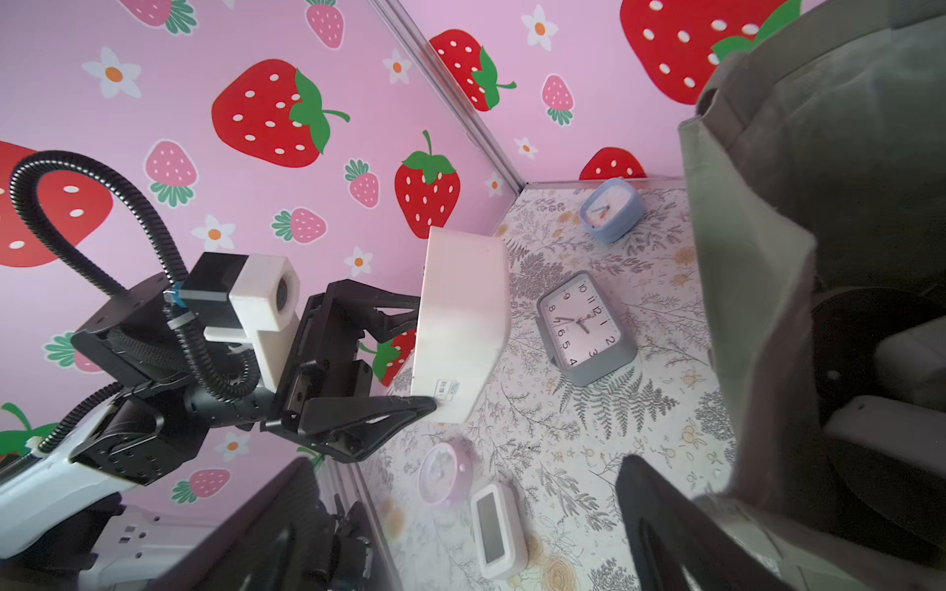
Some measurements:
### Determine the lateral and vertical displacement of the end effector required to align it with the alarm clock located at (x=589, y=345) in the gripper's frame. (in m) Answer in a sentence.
It's 0.16 meters right and 0.18 meters down in the gripper's frame.

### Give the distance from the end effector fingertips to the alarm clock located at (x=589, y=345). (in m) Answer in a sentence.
I'd put it at 0.40 meters.

